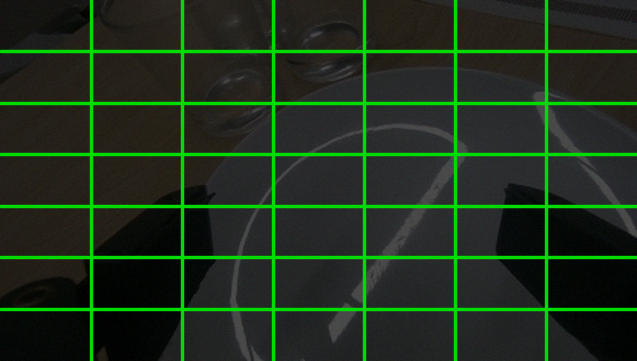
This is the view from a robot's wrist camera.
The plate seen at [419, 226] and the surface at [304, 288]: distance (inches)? 2.3
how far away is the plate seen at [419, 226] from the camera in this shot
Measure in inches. 5.7
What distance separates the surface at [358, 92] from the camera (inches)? 6.9
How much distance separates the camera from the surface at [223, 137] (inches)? 8.4
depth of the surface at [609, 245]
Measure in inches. 2.5
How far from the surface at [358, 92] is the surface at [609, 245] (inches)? 5.2
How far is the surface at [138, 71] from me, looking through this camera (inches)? 11.1
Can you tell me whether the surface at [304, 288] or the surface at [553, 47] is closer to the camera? surface at [304, 288]
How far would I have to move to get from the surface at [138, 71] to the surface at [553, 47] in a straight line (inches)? 12.2
